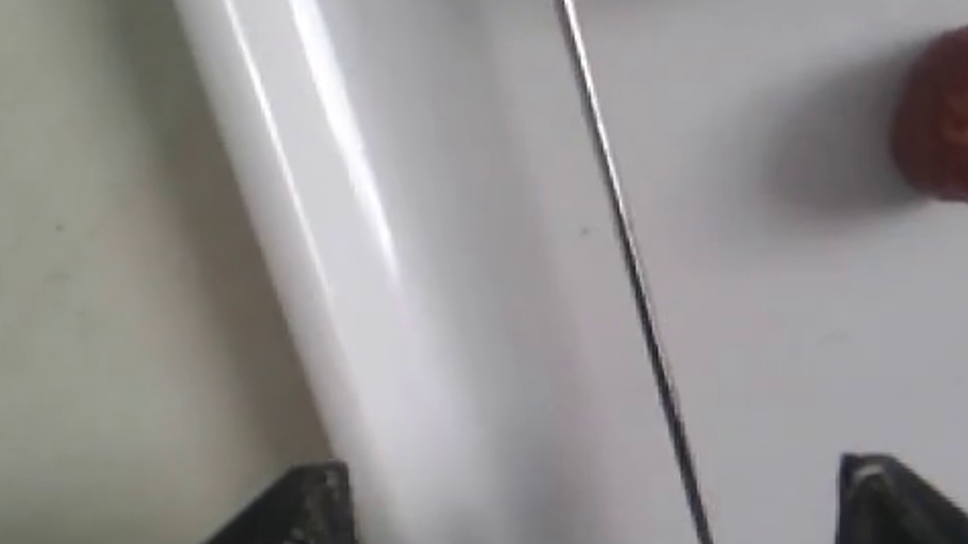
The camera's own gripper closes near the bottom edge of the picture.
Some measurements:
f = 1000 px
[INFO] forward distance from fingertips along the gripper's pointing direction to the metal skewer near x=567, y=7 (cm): 4.2
